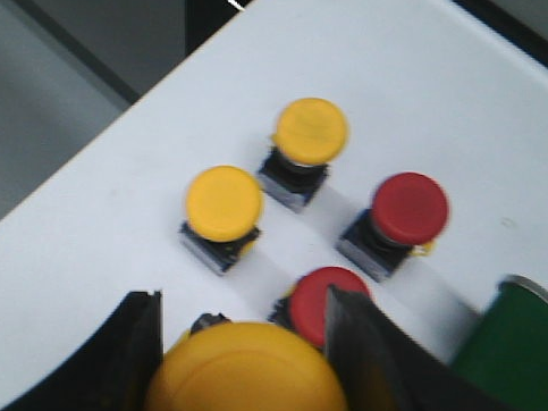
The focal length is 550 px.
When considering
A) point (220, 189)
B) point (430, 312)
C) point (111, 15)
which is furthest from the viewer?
point (111, 15)

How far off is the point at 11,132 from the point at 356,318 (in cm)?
117.4

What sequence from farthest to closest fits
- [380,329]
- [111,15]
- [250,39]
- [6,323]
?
[111,15] → [250,39] → [6,323] → [380,329]

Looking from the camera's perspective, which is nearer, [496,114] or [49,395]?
[49,395]

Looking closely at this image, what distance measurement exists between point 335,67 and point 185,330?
0.669 feet

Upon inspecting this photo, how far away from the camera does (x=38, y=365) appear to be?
0.30 meters

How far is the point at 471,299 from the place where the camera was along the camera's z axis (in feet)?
1.12

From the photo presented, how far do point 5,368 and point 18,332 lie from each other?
2.0cm

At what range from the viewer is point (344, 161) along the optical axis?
0.36 metres

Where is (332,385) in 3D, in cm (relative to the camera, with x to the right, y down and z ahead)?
(1.1, 3.3, 10.5)

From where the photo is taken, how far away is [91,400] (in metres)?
0.08

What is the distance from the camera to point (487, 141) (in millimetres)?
380

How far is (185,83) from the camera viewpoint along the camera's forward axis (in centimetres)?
36.9

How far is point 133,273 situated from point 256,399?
0.24 m

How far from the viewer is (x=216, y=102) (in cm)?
36.7

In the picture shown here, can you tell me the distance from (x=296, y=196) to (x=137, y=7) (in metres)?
0.59

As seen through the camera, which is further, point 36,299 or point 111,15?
point 111,15

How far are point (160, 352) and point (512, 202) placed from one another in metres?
0.30

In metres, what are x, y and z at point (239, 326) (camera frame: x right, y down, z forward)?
(-0.007, 0.023, 0.108)

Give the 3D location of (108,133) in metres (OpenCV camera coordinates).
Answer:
(-0.106, -0.046, 0.350)

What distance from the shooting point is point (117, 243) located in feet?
1.07

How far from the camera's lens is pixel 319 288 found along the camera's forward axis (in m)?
0.26

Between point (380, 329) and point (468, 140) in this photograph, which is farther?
point (468, 140)
